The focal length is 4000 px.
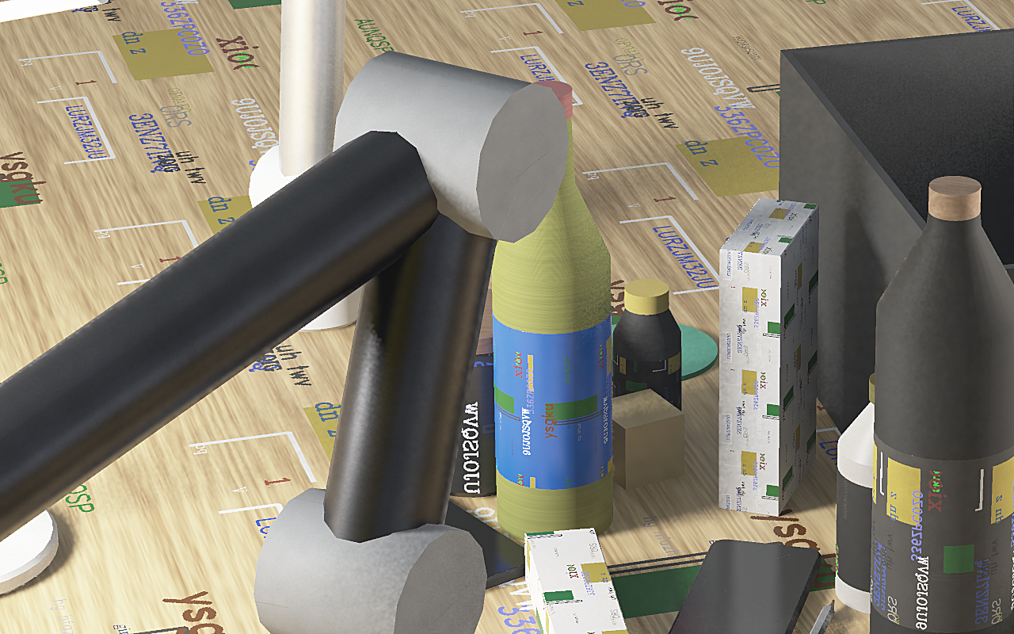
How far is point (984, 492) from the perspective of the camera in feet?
7.74

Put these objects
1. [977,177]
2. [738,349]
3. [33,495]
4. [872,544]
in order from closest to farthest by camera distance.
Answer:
1. [33,495]
2. [872,544]
3. [738,349]
4. [977,177]

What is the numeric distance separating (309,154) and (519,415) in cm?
37.9

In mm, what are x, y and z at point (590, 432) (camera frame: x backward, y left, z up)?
(-2568, -54, -74)

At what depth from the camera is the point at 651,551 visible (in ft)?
8.47

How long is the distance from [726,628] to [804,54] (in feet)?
1.63

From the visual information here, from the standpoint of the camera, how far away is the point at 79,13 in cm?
353.0

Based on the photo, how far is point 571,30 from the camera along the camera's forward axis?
11.371ft

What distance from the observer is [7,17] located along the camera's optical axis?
7.791 feet

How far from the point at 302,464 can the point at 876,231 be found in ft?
1.39

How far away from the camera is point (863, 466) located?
2.46 m

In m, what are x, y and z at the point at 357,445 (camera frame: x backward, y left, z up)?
(-2.195, 0.082, -0.071)

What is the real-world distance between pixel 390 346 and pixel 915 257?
1.114 ft

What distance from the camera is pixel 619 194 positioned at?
3128 millimetres

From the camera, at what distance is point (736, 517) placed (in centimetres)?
262.4

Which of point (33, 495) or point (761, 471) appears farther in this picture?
point (761, 471)

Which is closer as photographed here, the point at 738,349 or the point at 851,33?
the point at 738,349

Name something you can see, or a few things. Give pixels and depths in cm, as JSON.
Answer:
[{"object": "cube", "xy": [646, 440], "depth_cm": 265.5}]
